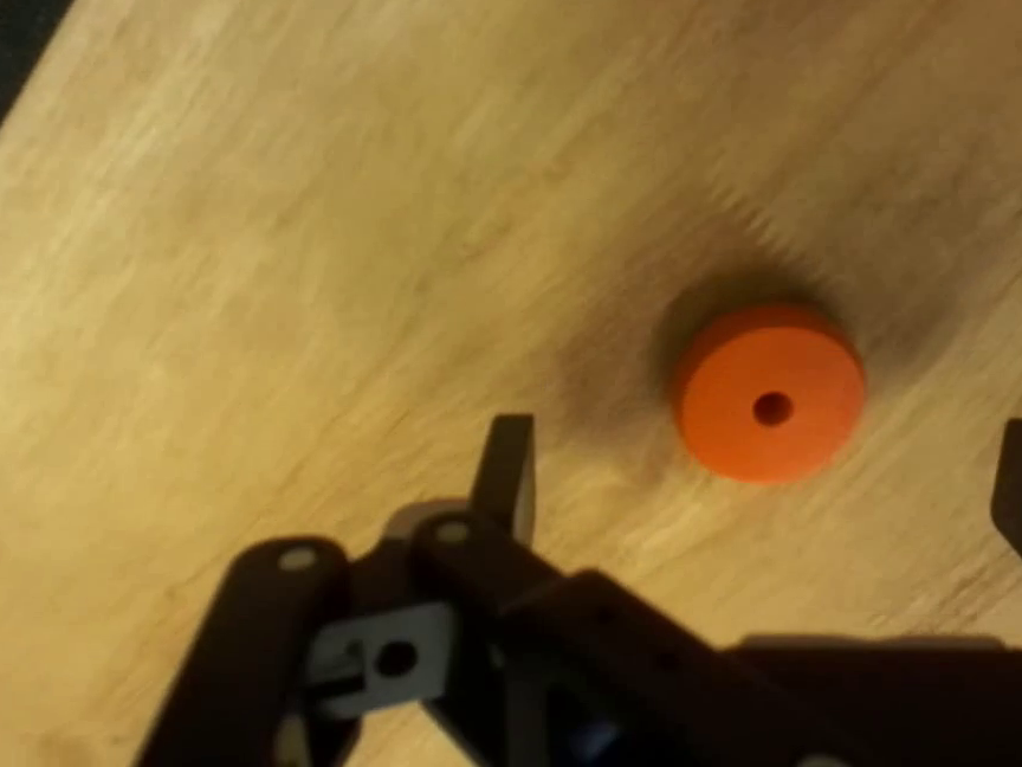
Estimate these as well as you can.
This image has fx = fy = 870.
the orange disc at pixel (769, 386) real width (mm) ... 36
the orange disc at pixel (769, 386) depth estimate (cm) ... 16
